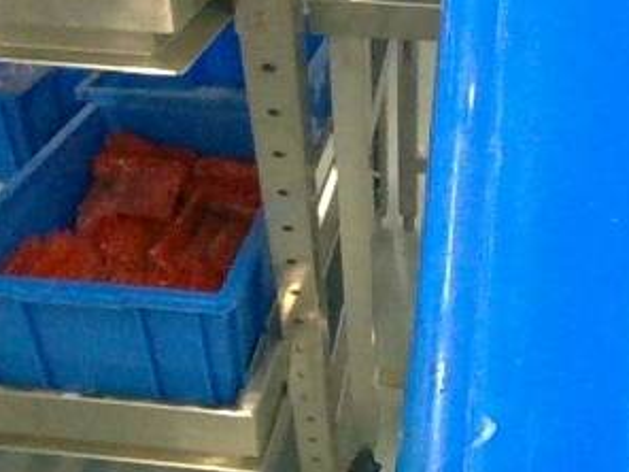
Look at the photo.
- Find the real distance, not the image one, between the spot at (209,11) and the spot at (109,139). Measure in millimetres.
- 552 mm.
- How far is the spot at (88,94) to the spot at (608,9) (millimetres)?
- 1283 mm.
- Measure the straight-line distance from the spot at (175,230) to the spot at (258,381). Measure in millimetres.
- 257 mm.
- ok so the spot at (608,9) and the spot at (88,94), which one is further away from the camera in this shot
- The spot at (88,94).
